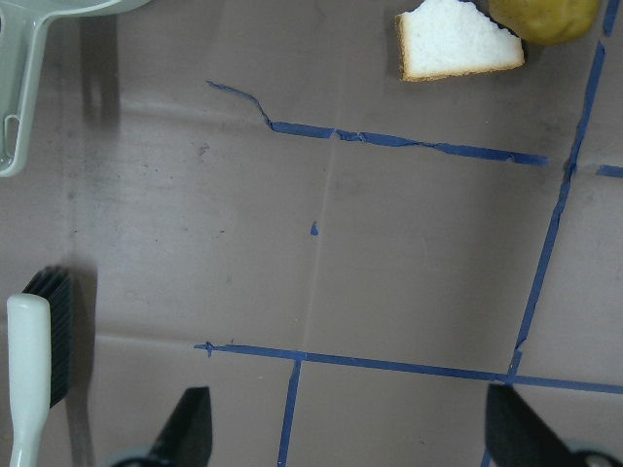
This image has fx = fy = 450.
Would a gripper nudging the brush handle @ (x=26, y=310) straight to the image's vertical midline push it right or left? Right
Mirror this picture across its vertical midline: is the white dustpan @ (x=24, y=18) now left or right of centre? Right
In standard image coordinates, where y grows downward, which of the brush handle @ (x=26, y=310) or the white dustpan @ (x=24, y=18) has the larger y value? The brush handle
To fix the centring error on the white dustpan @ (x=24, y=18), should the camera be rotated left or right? Left
